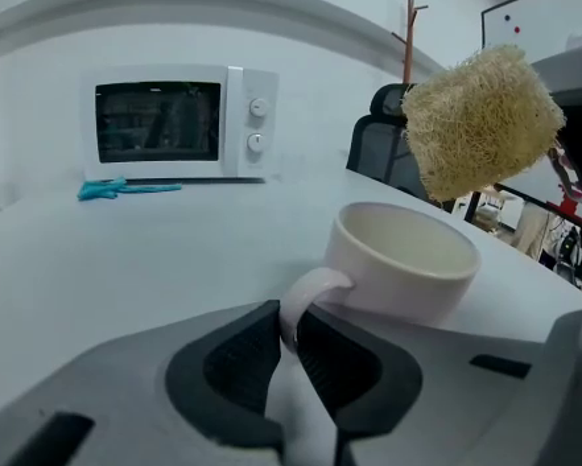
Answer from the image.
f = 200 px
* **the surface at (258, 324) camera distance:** 88 mm
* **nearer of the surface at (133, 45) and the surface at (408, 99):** the surface at (408, 99)
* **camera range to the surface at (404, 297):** 80 mm
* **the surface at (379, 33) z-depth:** 634 mm
